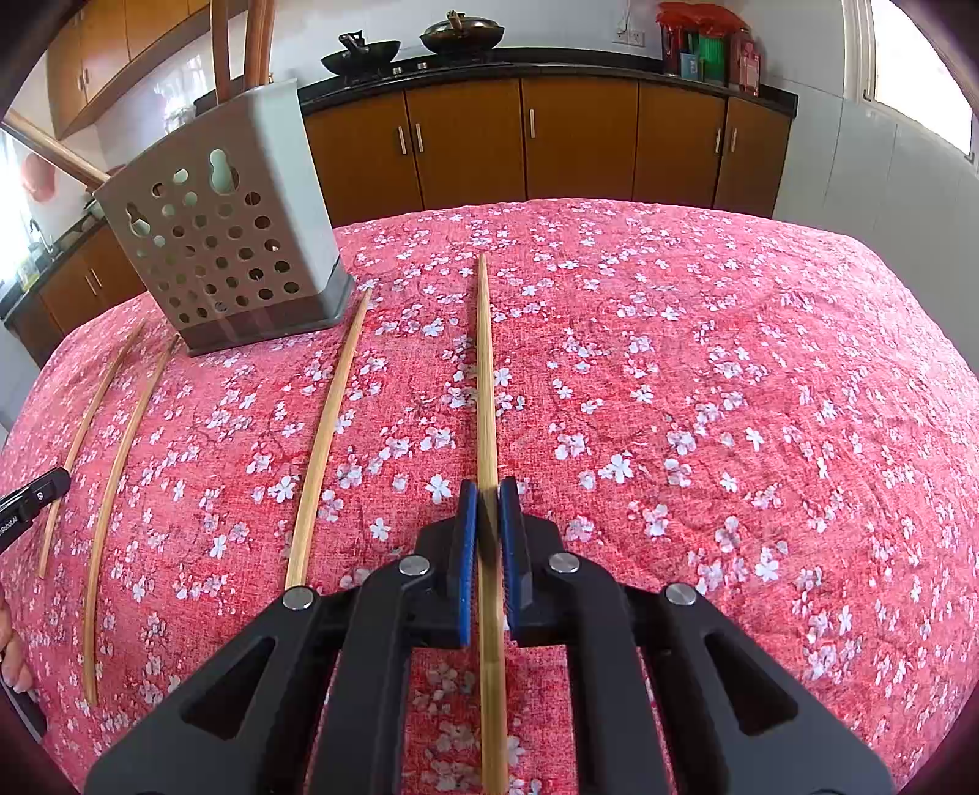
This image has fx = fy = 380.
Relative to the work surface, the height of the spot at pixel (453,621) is 4 cm.
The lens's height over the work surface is 12 cm.
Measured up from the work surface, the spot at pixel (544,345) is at 0 cm.
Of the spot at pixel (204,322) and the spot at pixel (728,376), the spot at pixel (728,376) is lower.
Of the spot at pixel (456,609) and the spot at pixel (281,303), the spot at pixel (281,303) is lower.
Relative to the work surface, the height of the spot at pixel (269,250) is 6 cm.
